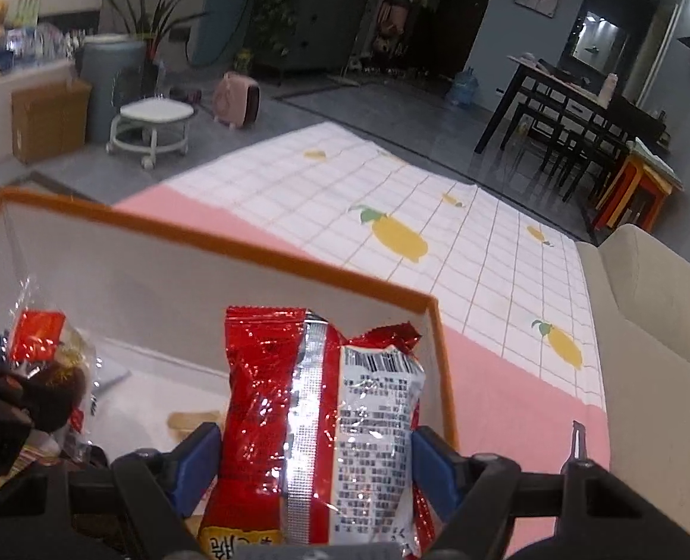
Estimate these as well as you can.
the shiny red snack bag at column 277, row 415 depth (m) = 0.135
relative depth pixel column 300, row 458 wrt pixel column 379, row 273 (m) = -0.365
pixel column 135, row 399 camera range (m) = 0.270
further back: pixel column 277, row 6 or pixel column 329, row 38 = pixel column 329, row 38
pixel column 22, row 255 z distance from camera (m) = 0.256
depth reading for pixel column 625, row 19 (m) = 3.502
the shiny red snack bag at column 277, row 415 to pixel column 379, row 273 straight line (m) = 0.362
